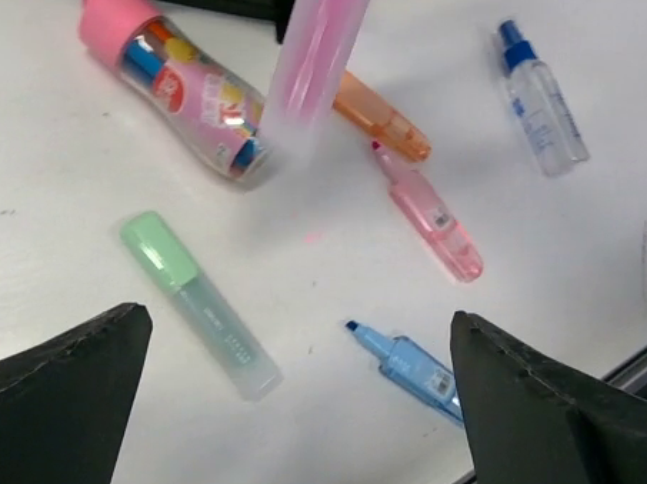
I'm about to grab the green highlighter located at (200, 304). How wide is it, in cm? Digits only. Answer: 2
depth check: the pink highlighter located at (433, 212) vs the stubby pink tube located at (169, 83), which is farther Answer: pink highlighter
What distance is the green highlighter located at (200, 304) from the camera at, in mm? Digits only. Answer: 300
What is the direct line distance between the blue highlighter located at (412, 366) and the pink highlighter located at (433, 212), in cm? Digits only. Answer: 10
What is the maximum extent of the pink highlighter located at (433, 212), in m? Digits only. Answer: 0.12
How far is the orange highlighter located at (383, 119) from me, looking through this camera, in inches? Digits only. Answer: 15
